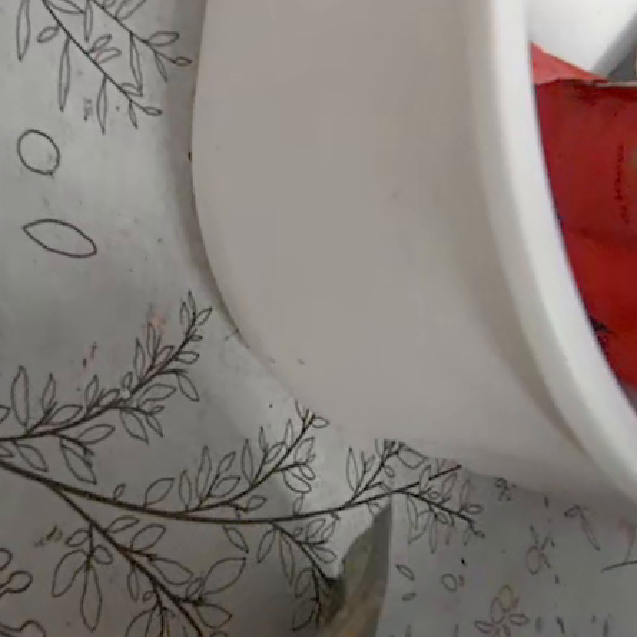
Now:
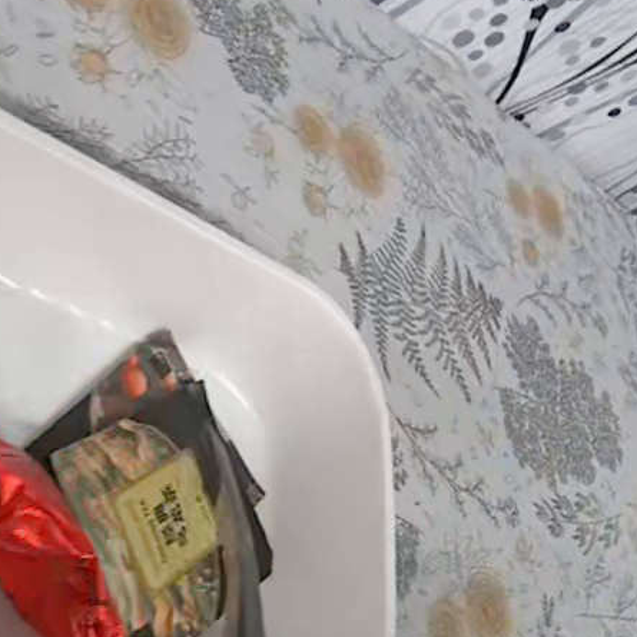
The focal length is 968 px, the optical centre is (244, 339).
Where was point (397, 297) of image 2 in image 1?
out of view
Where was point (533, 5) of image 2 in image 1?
out of view
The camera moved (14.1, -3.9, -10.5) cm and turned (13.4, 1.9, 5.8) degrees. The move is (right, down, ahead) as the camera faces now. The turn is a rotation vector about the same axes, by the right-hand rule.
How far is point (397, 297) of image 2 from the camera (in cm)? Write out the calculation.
In image 1: out of view, so can't triangulate
Estimated depth ~ 53.2 cm
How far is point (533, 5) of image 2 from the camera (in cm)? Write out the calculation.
In image 1: out of view, so can't triangulate
Estimated depth ~ 62.3 cm
